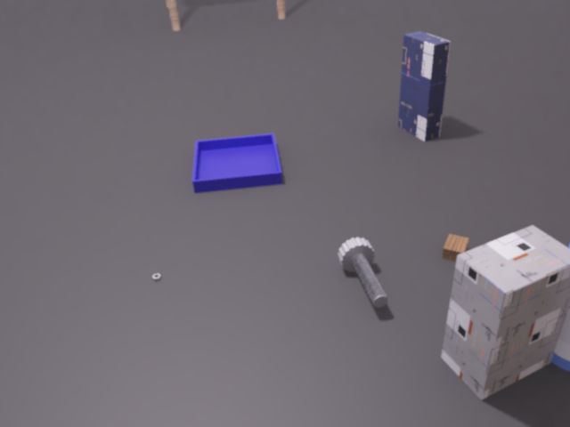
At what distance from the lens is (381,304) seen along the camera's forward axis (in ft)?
2.09

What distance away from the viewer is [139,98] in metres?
1.31

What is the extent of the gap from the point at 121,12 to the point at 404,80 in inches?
59.38

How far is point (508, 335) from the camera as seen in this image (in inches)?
19.44

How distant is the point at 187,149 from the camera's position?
1.06 m

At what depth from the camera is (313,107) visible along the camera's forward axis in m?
1.21

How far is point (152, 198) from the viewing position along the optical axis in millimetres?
913

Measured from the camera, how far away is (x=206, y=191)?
3.018 ft

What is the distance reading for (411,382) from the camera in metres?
0.56

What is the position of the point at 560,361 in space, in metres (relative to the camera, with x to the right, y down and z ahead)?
(0.303, 0.163, 0.560)

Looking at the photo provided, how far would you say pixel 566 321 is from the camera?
53.4 centimetres

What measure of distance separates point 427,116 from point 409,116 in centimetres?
5.6

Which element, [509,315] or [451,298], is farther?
[451,298]

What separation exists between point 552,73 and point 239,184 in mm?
907

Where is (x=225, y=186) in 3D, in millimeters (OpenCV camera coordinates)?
(-104, -48, 918)

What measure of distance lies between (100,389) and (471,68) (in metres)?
1.20

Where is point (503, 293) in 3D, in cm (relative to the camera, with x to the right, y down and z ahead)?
(19.4, 7.1, 45.6)

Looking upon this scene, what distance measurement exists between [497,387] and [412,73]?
2.124ft

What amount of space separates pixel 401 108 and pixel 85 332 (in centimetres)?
73.3
